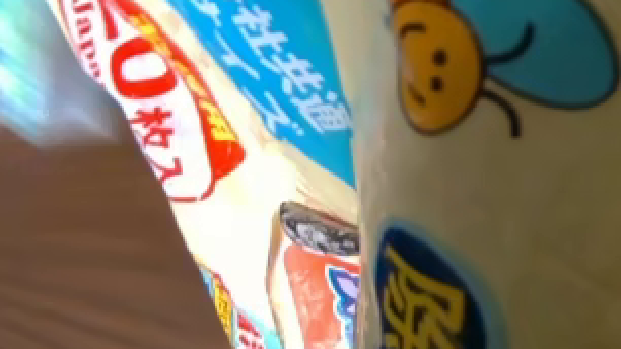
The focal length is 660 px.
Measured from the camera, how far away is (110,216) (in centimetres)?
21.8

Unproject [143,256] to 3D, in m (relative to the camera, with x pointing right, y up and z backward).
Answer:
(-0.049, -0.025, -0.211)

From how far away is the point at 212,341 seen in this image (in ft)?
0.644

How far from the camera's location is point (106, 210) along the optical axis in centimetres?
21.9

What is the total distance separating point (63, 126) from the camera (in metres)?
0.224

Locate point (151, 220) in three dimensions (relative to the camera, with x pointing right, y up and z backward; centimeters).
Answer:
(-4.5, -1.3, -20.3)

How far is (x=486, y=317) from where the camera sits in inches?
2.45

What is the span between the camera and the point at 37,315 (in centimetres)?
27.1

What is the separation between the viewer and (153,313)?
21.4cm

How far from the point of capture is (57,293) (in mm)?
255

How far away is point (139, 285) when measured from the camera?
0.216m
